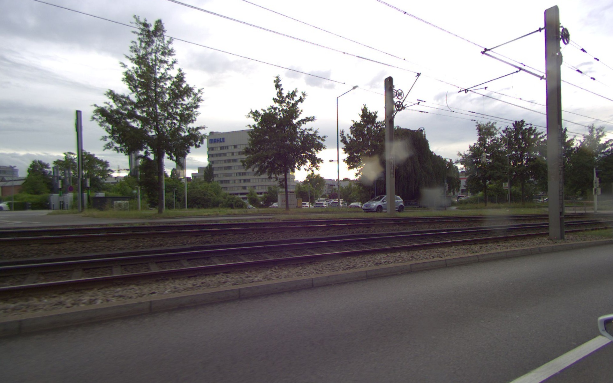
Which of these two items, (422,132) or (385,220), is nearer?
(385,220)

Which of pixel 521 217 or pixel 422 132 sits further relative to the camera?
pixel 422 132

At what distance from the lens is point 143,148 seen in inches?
823

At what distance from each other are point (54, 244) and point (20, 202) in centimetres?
5428

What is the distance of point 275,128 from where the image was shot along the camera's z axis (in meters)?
27.8

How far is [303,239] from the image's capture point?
31.9 ft

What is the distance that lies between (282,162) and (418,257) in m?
23.6

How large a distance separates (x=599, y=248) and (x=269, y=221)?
1036cm

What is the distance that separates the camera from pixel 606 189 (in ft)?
252

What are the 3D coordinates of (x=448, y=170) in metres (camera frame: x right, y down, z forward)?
(16.64, -2.64, 37.51)

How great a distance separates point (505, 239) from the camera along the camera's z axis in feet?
34.7

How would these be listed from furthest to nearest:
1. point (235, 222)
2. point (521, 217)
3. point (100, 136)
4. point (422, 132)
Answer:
point (422, 132) → point (100, 136) → point (521, 217) → point (235, 222)

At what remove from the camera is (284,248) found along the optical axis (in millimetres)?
8435

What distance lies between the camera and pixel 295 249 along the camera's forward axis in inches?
331

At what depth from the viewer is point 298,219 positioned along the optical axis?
12.8 metres

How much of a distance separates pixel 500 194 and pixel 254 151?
1951 inches

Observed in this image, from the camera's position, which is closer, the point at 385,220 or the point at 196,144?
the point at 385,220

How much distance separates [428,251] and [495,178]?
4983cm

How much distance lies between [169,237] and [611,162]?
76.8 metres

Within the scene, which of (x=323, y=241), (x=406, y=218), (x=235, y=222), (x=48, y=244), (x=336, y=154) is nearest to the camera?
(x=48, y=244)

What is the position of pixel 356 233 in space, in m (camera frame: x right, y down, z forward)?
(1.66, 1.33, 10.91)

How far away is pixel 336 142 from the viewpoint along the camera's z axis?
105ft

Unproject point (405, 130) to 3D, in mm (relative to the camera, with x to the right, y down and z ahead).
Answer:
(11922, -7531, 38898)
